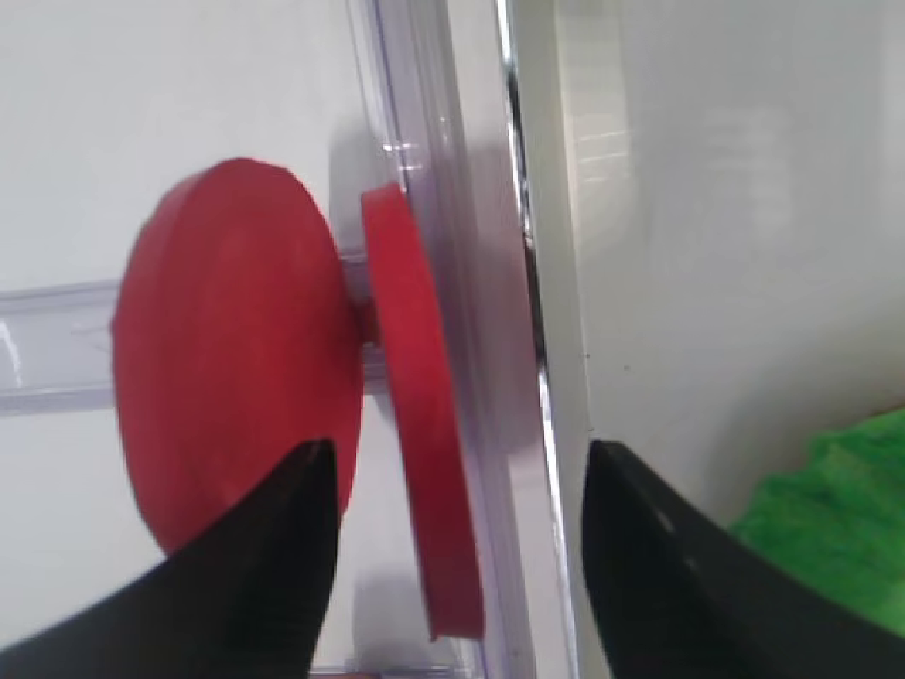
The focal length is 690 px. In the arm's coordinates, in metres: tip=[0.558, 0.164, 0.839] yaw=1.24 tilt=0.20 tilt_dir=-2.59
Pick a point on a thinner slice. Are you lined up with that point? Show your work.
Thinner slice: at (417, 425)
Spot straight below the gripper: (460, 468)
Gap right in the picture: about -0.004 m
Gap up in the picture: about 0.018 m
Picture right, in the arm's axes = (cos(yaw), sin(yaw)) = (cos(1.24), sin(1.24)) = (0.325, 0.946)
Picture up, in the arm's axes = (-sin(yaw), cos(yaw)) = (-0.946, 0.325)
Move = gap right * picture right + gap up * picture up = -0.004 * (0.325, 0.946) + 0.018 * (-0.946, 0.325) = (-0.018, 0.002) m
Target = tip + move = (0.558, 0.164) + (-0.018, 0.002) = (0.540, 0.166) m
Distance to move = sqrt((-0.018)^2 + 0.002^2) = 0.018 m
Lined up (within 0.02 m)? 0.018 < 0.02, so yes
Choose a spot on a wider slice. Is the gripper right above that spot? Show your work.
Wider slice: at (234, 382)
Spot straight below the gripper: (460, 468)
Gap right in the picture: about -0.037 m
Gap up in the picture: about 0.018 m
Picture right, in the arm's axes = (cos(yaw), sin(yaw)) = (cos(1.24), sin(1.24)) = (0.325, 0.946)
Picture up, in the arm's axes = (-sin(yaw), cos(yaw)) = (-0.946, 0.325)
Move = gap right * picture right + gap up * picture up = -0.037 * (0.325, 0.946) + 0.018 * (-0.946, 0.325) = (-0.029, -0.029) m
Target = tip + move = (0.558, 0.164) + (-0.029, -0.029) = (0.529, 0.135) m
Distance to move = sqrt((-0.029)^2 + (-0.029)^2) = 0.041 m
Lined up (within 0.02 m)? 0.041 >= 0.02, so no
